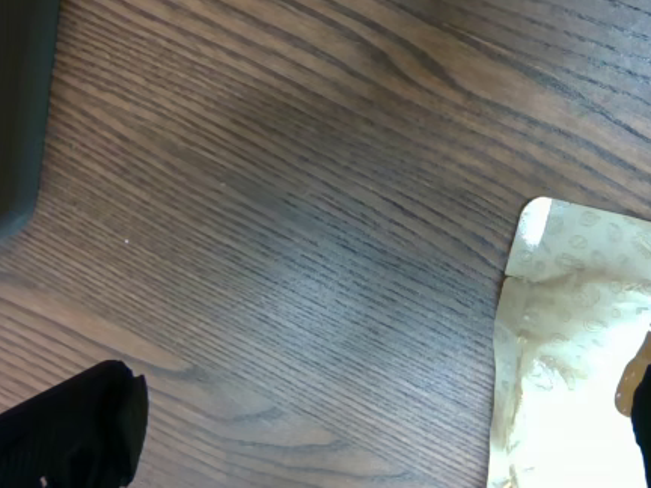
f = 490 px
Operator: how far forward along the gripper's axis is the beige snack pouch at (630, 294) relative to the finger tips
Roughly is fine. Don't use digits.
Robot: sixty millimetres
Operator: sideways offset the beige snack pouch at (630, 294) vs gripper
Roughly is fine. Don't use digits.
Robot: eighty-four millimetres right
